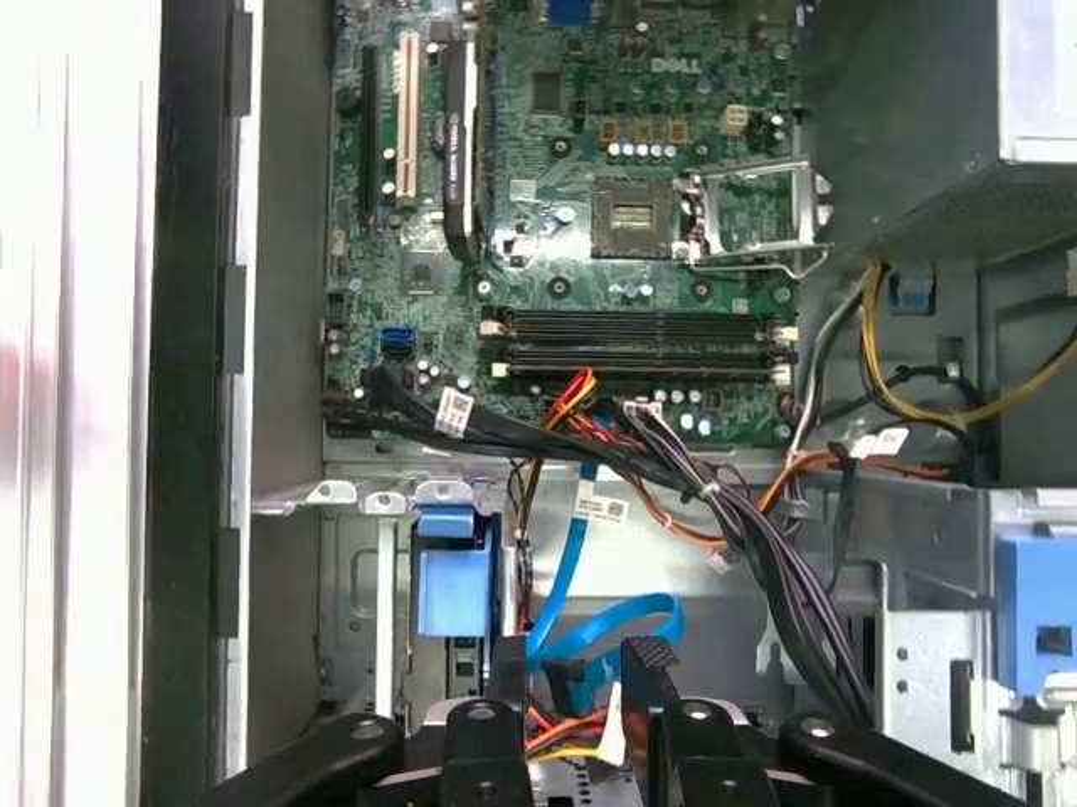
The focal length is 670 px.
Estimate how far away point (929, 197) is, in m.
0.250
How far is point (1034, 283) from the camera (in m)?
0.329
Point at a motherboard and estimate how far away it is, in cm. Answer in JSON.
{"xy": [562, 184], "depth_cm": 35.2}
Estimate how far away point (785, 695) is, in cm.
36.2
